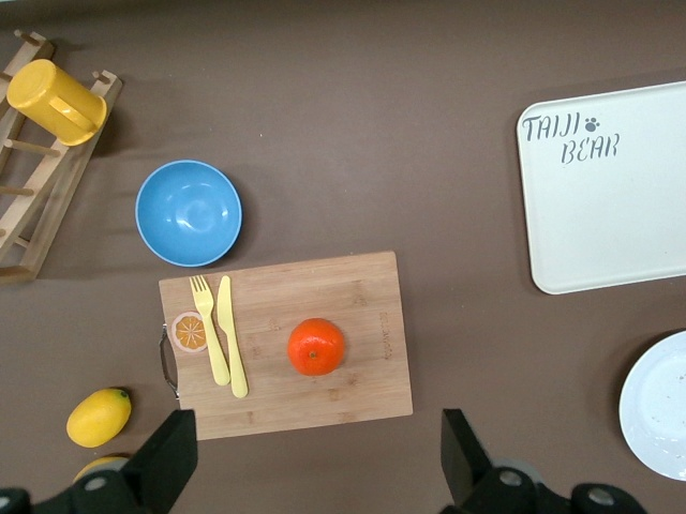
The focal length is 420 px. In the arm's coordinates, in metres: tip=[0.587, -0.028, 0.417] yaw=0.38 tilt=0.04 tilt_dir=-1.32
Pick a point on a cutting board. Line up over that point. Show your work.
Cutting board: at (354, 321)
Where the gripper would land: (340, 269)
Offset right in the image ≈ 0.017 m
Offset up in the image ≈ -0.074 m
Image right, in the arm's axes = (cos(yaw), sin(yaw)) = (cos(0.38), sin(0.38)) = (0.929, 0.371)
Image up, in the arm's axes = (-sin(yaw), cos(yaw)) = (-0.371, 0.929)
Move = offset right * image right + offset up * image up = 0.017 * (0.929, 0.371) + (-0.074) * (-0.371, 0.929) = (0.043, -0.062) m
Goal = tip + move = (0.587, -0.028) + (0.043, -0.062) = (0.630, -0.090) m
Length of the move = sqrt(0.043^2 + (-0.062)^2) = 0.075 m
Lined up already (within 0.02 m)? 0.075 >= 0.02, so no
